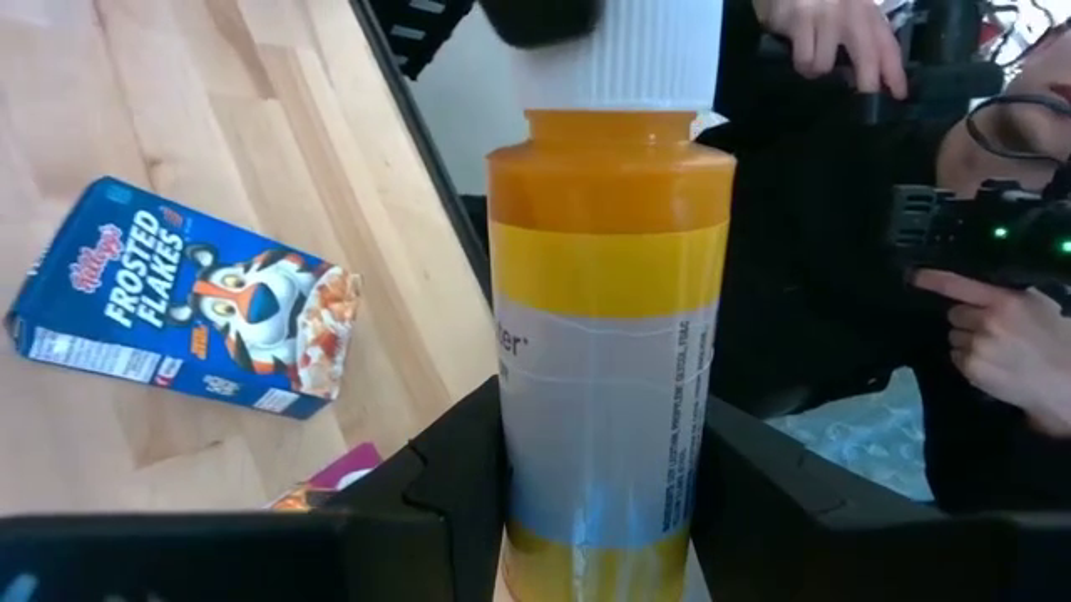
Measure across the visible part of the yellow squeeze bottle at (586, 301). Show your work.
Physical size ~ 2.9 cm
Edge pixels: (496, 301), (717, 301)
Apparent size = 717 - 496 = 221 px
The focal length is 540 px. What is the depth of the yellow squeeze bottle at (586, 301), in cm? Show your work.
Depth = focal length * physical size / apparent size = 540 * 2.9 / 221 = 7.1 cm
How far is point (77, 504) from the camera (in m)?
0.213
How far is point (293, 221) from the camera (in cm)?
32.8
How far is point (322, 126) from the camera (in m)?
0.373
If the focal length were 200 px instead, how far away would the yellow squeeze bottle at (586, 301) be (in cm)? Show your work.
Depth = focal length * physical size / apparent size = 200 * 2.9 / 221 = 2.6 cm
